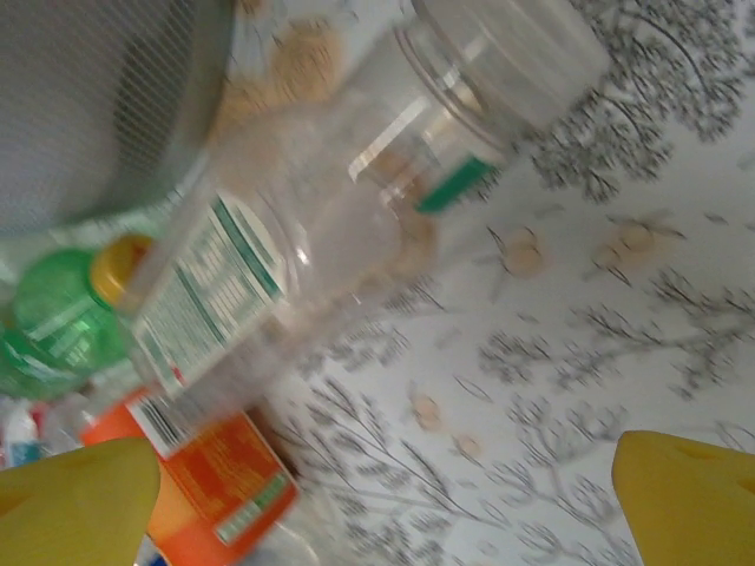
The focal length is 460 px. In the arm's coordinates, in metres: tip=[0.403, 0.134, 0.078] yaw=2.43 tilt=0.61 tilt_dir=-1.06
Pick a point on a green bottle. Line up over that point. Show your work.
Green bottle: at (61, 333)
Spot straight below the gripper: (497, 351)
Error right in the image ≈ -0.177 m
Error up in the image ≈ -0.010 m, after correcting for the viewing angle (in raw pixels, the point is above the landing spot)
Image right, in the arm's axes = (cos(yaw), sin(yaw)) = (cos(2.43), sin(2.43)) = (-0.757, 0.653)
Image up, in the arm's axes = (-sin(yaw), cos(yaw)) = (-0.653, -0.757)
Move = error right · image right + error up · image up = -0.177 · (-0.757, 0.653) + (-0.010) · (-0.653, -0.757) = (0.141, -0.108) m
Target = tip + move = (0.403, 0.134) + (0.141, -0.108) = (0.544, 0.026) m
Distance to move = √(0.141² + (-0.108)²) = 0.178 m
Lined up to begin with (within 0.02 m)? 0.178 ≥ 0.02, so no
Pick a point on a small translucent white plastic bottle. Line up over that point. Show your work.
Small translucent white plastic bottle: at (308, 218)
Spot straight below the gripper: (497, 351)
Error right in the image ≈ -0.029 m
Error up in the image ≈ 0.046 m
Image right, in the arm's axes = (cos(yaw), sin(yaw)) = (cos(2.43), sin(2.43)) = (-0.757, 0.653)
Image up, in the arm's axes = (-sin(yaw), cos(yaw)) = (-0.653, -0.757)
Move = error right · image right + error up · image up = -0.029 · (-0.757, 0.653) + 0.046 · (-0.653, -0.757) = (-0.008, -0.054) m
Target = tip + move = (0.403, 0.134) + (-0.008, -0.054) = (0.395, 0.080) m
Distance to move = √((-0.008)² + (-0.054)²) = 0.055 m
Lined up to begin with (within 0.02 m)? 0.055 ≥ 0.02, so no
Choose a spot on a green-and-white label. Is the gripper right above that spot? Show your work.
Green-and-white label: at (224, 280)
Spot straight below the gripper: (497, 351)
Error right in the image ≈ -0.052 m
Error up in the image ≈ 0.030 m
Image right, in the arm's axes = (cos(yaw), sin(yaw)) = (cos(2.43), sin(2.43)) = (-0.757, 0.653)
Image up, in the arm's axes = (-sin(yaw), cos(yaw)) = (-0.653, -0.757)
Move = error right · image right + error up · image up = -0.052 · (-0.757, 0.653) + 0.030 · (-0.653, -0.757) = (0.020, -0.057) m
Target = tip + move = (0.403, 0.134) + (0.020, -0.057) = (0.423, 0.077) m
Distance to move = √(0.020² + (-0.057)²) = 0.060 m
Lined up (within 0.02 m)? 0.060 ≥ 0.02, so no
